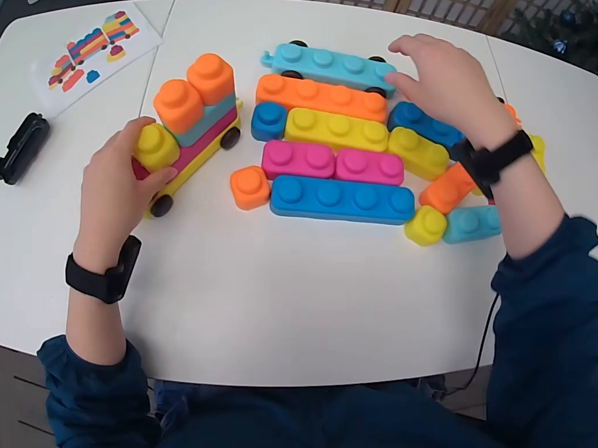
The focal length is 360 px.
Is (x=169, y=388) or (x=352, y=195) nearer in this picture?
(x=352, y=195)

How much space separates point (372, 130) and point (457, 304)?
0.259m

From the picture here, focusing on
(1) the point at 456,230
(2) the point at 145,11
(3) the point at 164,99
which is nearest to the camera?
(3) the point at 164,99

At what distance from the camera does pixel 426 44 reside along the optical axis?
30.8cm

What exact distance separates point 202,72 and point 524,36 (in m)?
1.187

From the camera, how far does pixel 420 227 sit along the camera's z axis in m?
0.422

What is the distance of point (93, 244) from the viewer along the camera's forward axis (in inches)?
10.95

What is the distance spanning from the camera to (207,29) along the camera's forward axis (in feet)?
1.645

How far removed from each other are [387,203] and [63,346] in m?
0.397

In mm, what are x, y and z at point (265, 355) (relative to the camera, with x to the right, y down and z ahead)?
(-42, 160, 412)

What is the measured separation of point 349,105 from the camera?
44.3 centimetres

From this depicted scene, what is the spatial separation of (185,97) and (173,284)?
225 mm

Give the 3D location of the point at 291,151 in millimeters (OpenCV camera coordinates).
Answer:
(-10, -86, 419)

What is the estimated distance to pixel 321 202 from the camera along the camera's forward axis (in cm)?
41.1

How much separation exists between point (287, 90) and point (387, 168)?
16.3 centimetres

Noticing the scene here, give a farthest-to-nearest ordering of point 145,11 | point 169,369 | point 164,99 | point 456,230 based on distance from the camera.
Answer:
point 145,11 → point 456,230 → point 169,369 → point 164,99

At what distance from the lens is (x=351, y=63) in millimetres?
462

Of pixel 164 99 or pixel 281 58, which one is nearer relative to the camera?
pixel 164 99

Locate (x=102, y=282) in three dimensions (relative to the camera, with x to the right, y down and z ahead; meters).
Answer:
(-0.173, 0.053, 0.276)

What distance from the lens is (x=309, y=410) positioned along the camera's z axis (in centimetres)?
36.7

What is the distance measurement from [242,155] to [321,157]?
104 mm

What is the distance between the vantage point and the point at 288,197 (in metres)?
0.410
